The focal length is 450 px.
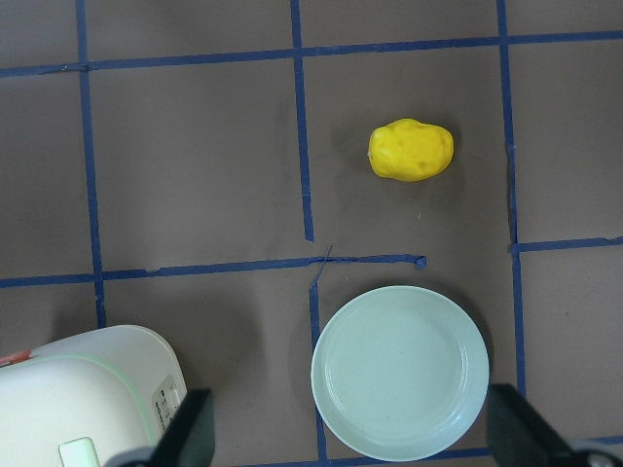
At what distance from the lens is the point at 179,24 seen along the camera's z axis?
51.4cm

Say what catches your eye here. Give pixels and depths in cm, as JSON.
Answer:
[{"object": "cooker", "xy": [82, 399], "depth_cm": 34.6}]

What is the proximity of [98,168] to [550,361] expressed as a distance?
572mm

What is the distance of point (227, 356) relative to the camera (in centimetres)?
52.8

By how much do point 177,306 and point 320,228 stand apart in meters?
0.189

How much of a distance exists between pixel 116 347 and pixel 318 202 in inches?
10.16

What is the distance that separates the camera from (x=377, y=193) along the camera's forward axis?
52.5 centimetres

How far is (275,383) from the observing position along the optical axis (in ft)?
1.740

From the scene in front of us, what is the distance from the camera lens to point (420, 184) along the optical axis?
1.723 ft

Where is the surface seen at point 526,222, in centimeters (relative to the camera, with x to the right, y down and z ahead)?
(24.8, -1.3, 52.8)

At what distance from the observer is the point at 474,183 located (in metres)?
0.526

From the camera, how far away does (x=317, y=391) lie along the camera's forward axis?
508 millimetres

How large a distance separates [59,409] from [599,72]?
641 millimetres

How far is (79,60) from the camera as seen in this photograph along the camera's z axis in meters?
0.514

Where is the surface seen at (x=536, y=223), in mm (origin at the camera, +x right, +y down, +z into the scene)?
(261, -12, 529)
